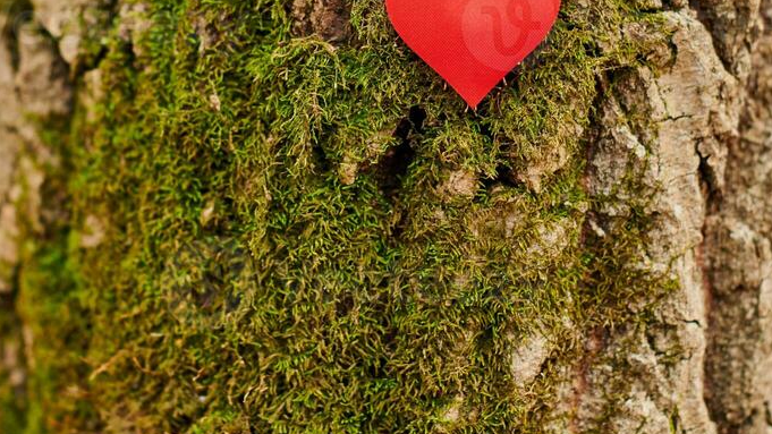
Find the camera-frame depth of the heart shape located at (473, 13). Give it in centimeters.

about 37.6 cm

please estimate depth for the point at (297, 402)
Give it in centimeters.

about 40.7 cm

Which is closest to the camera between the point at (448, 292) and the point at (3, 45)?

the point at (448, 292)

